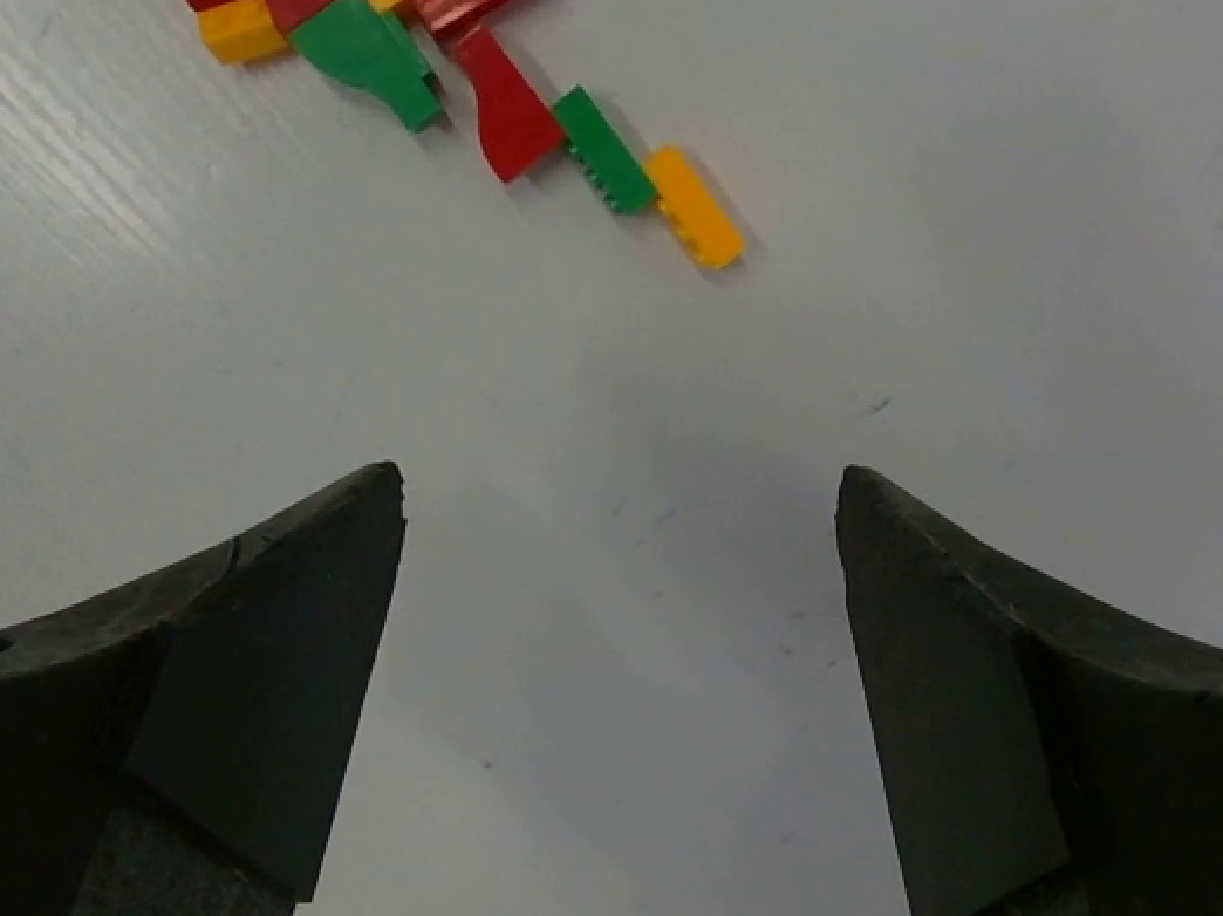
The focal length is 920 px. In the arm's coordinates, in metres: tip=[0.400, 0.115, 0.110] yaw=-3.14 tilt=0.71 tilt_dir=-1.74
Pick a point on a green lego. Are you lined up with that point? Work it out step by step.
Green lego: pixel (596, 144)
Spot straight below the gripper: (579, 377)
Error right in the picture ≈ 0.003 m
Error up in the picture ≈ 0.059 m
Picture right, in the arm's axes = (cos(yaw), sin(yaw)) = (cos(-3.14), sin(-3.14)) = (-1.000, -0.002)
Picture up, in the arm's axes = (-sin(yaw), cos(yaw)) = (0.002, -1.000)
Move = error right × picture right + error up × picture up = 0.003 × (-1.000, -0.002) + 0.059 × (0.002, -1.000) = (-0.003, -0.059) m
Target = tip + move = (0.400, 0.115) + (-0.003, -0.059) = (0.397, 0.056) m
Length of the move = √((-0.003)² + (-0.059)²) = 0.059 m
Lined up (within 0.02 m)? 0.059 ≥ 0.02, so no
